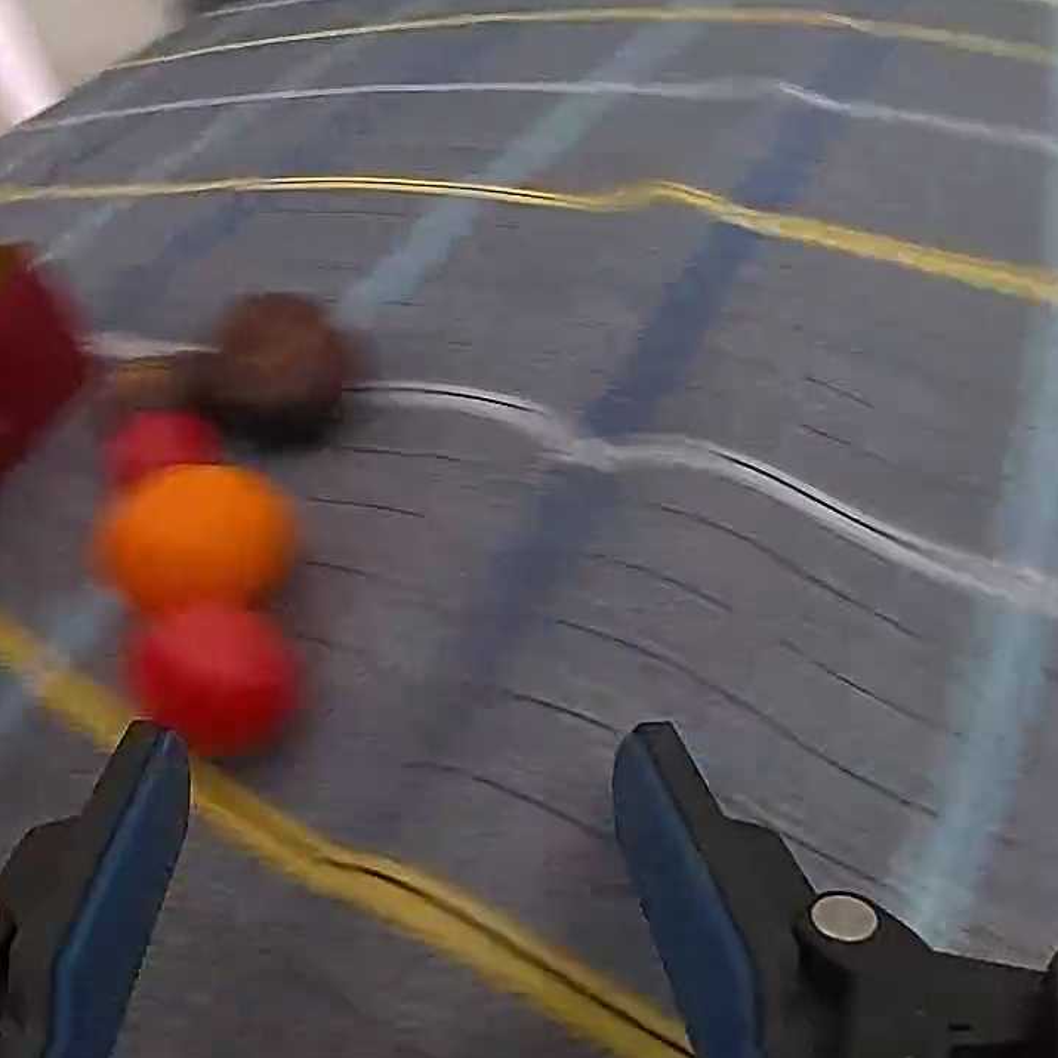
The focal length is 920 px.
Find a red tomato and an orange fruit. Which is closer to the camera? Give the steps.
Red tomato: at (216, 674), depth ≈ 16.0 cm
Orange fruit: at (191, 533), depth ≈ 18.3 cm
Compare the depths: 16.0 < 18.3
Answer: red tomato
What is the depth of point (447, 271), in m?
0.279
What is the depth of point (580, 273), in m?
0.259
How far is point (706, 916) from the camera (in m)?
0.076
